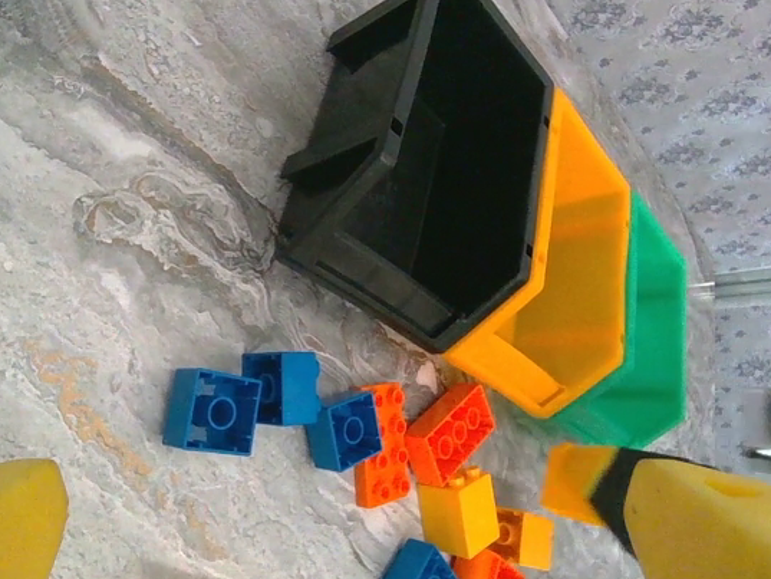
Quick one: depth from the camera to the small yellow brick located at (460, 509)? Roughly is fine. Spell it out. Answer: Thirty-one centimetres.
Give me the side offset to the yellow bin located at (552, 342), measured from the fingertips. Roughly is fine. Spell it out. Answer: Right: fifteen centimetres.
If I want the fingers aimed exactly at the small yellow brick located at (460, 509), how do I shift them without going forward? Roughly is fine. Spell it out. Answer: Right: seven centimetres, down: eighteen centimetres.
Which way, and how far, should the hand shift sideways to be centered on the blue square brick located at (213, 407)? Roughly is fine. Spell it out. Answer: Left: five centimetres.
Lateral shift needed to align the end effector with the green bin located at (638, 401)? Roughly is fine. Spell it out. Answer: Right: twenty-four centimetres.
